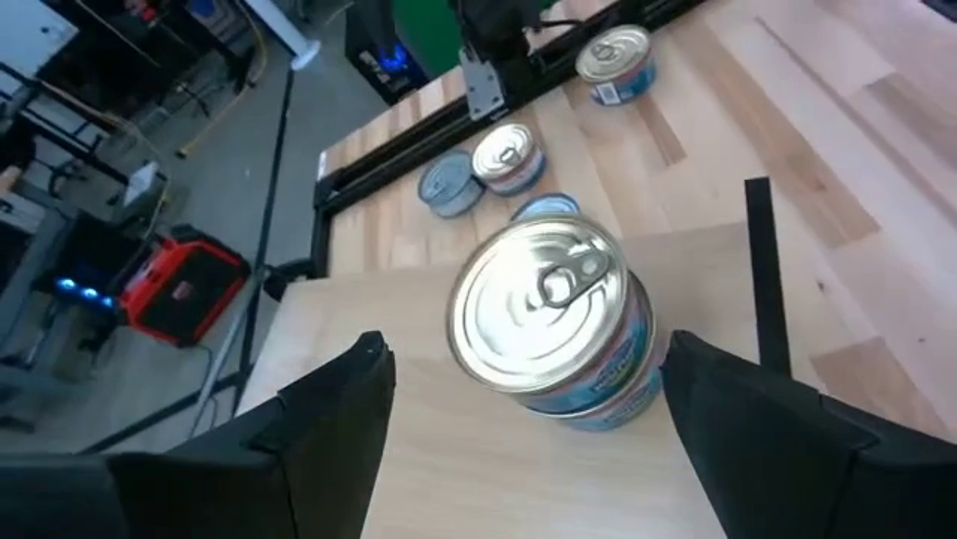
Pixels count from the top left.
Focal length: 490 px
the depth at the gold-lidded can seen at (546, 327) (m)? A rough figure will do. 0.20 m
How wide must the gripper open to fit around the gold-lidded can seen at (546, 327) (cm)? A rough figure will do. 8 cm
